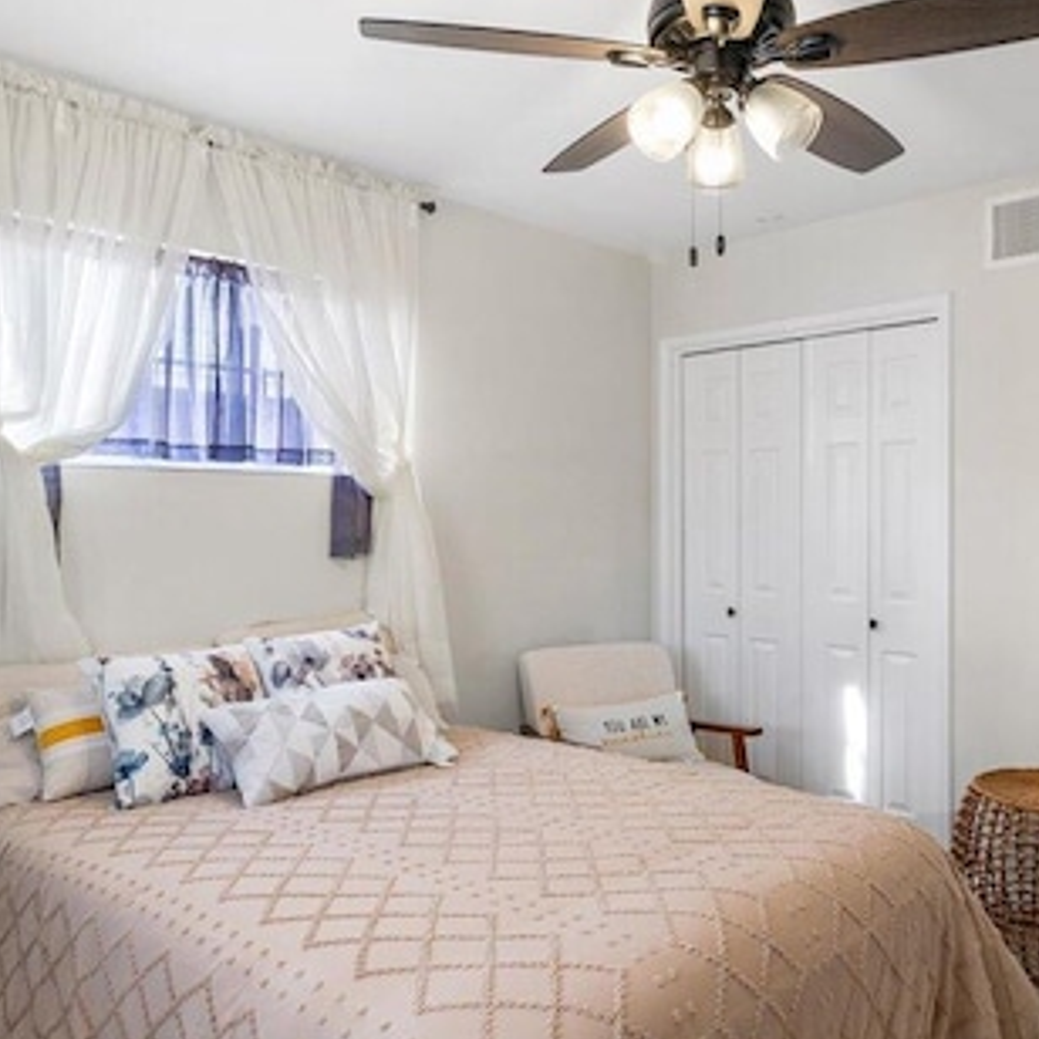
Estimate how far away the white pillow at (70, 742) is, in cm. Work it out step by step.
Endpoints: (63, 686), (80, 795)
Actual size ≈ 25.9 cm
Apparent size = √((80 − 63)² + (795 − 686)²) = 110 px
Focal length ≈ 980 px
Depth = focal length × actual size ÷ apparent size = 980 × 25.9 ÷ 110 = 230.7 cm
